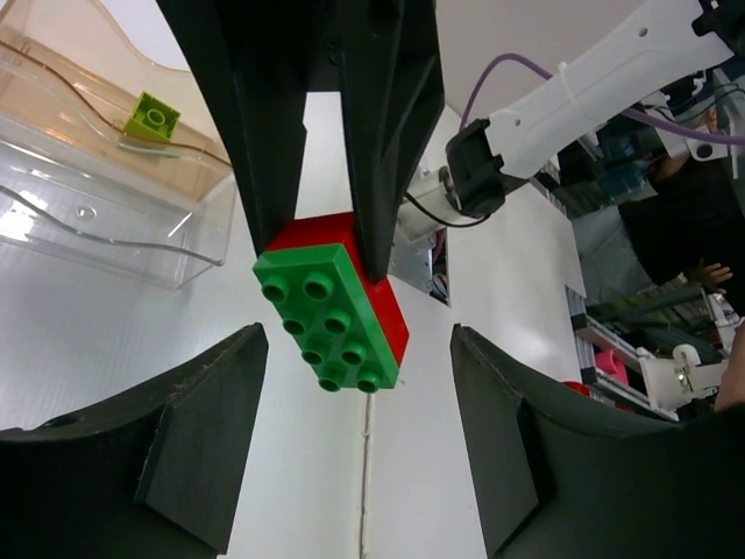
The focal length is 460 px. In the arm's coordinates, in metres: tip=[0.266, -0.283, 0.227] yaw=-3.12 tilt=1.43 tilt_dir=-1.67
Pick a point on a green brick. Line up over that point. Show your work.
Green brick: at (311, 284)
Where the gripper would land: (341, 343)
Gap right in the image ≈ -0.020 m
Gap up in the image ≈ 0.012 m
Image right, in the arm's axes = (cos(yaw), sin(yaw)) = (cos(-3.12), sin(-3.12)) = (-1.000, -0.022)
Image up, in the arm's axes = (-sin(yaw), cos(yaw)) = (0.022, -1.000)
Move = gap right × image right + gap up × image up = -0.020 × (-1.000, -0.022) + 0.012 × (0.022, -1.000) = (0.020, -0.012) m
New position = tip + move = (0.266, -0.283) + (0.020, -0.012) = (0.286, -0.295) m
Distance to move = √(0.020² + (-0.012)²) = 0.023 m
Already lined up (within 0.02 m)? 0.023 ≥ 0.02, so no
